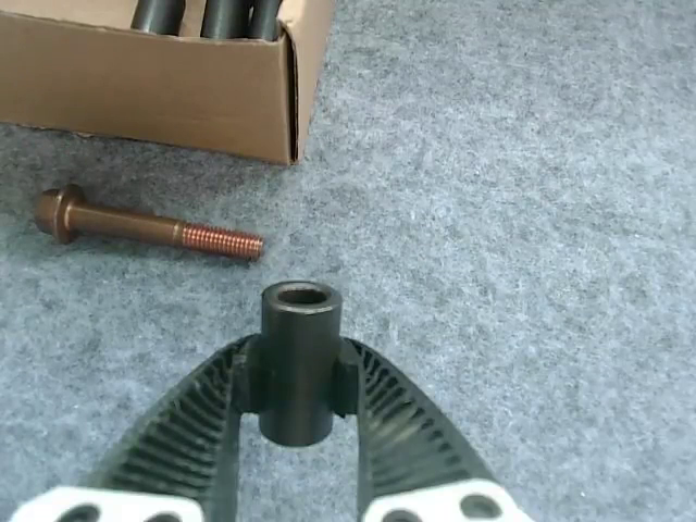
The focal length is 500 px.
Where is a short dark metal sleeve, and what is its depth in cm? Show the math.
Pixel: (158, 16)
Endpoints: (134, 17), (182, 17)
Apparent size = 182 - 134 = 48 px
Actual size ≈ 1.9 cm
Distance = focal length * actual size / apparent size = 500 * 1.9 / 48 = 19.8 cm
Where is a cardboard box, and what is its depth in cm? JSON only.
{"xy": [81, 73], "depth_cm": 15.0}
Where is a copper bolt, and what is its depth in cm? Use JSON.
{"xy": [63, 214], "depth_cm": 16.0}
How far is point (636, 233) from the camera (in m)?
0.184
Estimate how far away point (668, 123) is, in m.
0.205
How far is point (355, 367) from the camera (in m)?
0.113
